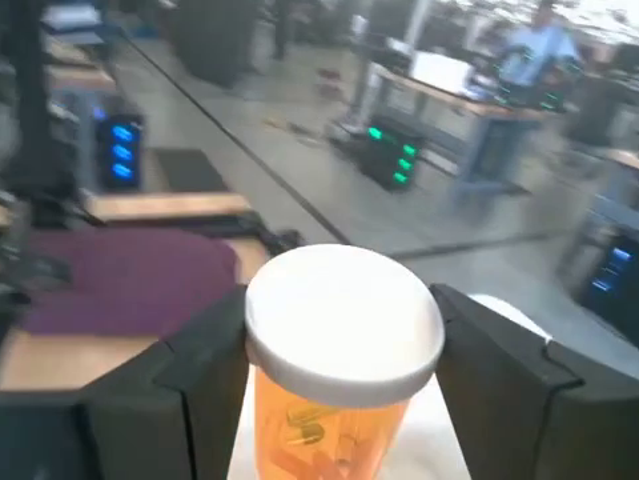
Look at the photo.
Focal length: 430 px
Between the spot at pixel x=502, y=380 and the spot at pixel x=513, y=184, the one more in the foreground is the spot at pixel x=502, y=380.
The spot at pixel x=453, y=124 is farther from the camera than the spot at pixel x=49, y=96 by 3.36 metres.
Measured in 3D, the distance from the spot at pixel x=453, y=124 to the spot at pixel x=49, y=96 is 3.78 metres.
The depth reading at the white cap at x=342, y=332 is 0.09 metres.
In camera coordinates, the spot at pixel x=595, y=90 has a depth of 3.61 metres.
